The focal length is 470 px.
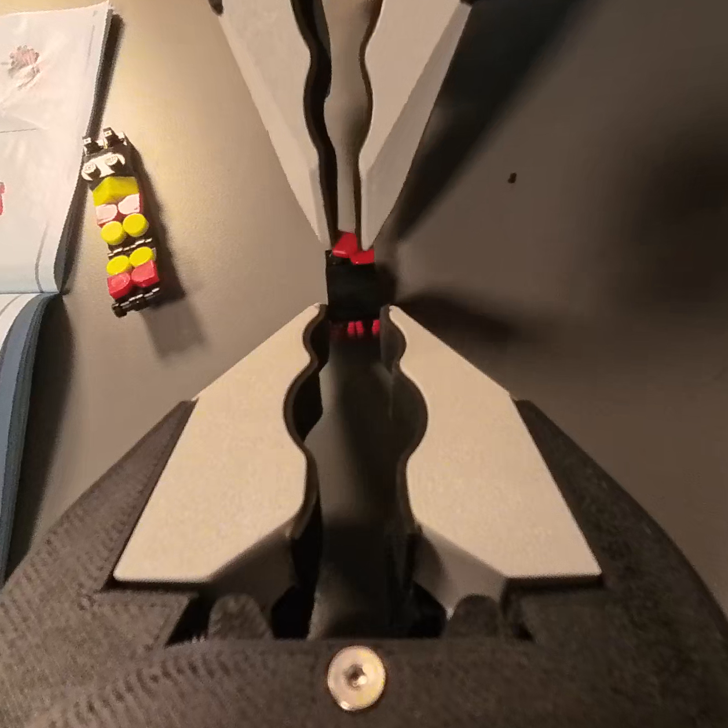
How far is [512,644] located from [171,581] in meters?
0.044

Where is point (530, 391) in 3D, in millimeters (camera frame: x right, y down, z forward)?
(52, 8, 145)

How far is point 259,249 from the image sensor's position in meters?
0.165

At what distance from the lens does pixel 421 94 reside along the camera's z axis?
0.119 meters

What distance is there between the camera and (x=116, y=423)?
0.151 m

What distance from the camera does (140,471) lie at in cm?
7.9

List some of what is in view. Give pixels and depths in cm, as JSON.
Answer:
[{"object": "black-and-red sub-assembly", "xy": [352, 288], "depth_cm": 14.6}]

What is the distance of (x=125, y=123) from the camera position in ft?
0.606

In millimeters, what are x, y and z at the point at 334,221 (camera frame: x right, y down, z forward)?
(-9, -44, 143)

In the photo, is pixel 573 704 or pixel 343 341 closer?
pixel 573 704

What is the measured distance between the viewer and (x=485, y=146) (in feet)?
0.559

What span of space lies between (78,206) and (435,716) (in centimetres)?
19.7

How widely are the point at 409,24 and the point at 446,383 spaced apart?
3.43 inches

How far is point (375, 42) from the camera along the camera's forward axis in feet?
0.375

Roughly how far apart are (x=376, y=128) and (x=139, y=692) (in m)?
0.123

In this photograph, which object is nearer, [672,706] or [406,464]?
[672,706]

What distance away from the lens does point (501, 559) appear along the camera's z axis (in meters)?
0.067
